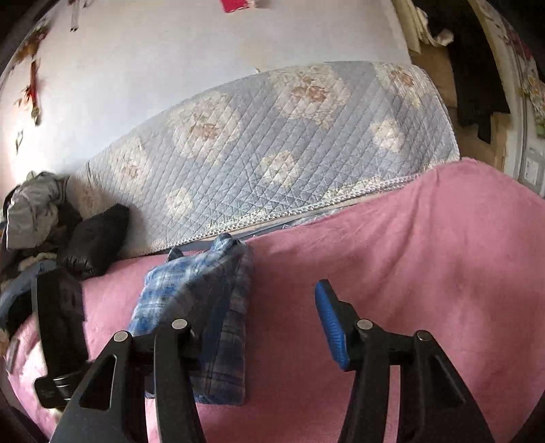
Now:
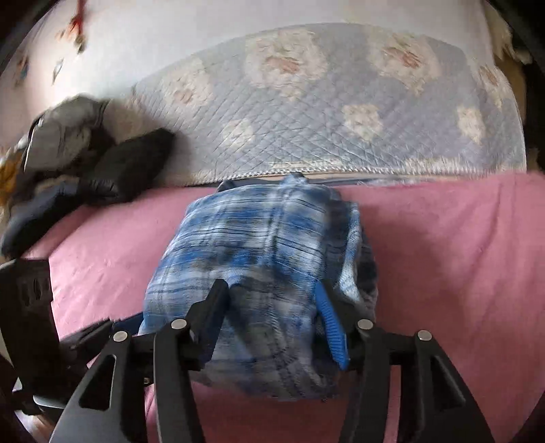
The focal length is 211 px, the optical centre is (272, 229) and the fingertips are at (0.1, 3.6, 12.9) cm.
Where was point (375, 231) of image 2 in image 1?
[291, 272]
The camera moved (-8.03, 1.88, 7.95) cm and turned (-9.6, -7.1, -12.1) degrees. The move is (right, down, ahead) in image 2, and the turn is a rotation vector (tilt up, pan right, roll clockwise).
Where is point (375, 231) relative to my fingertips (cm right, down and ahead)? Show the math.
In image 1: (291, 272)
Lens distortion: too large to triangulate
Depth by eye: about 25.1 cm
Right of the camera: about 13.4 cm
Down from the camera: about 0.2 cm
Offset = (right, down, depth) - fingertips = (13.4, 0.2, 25.1) - (0.1, 3.6, 12.9) = (13.3, -3.4, 12.2) cm
Between the fingers? no
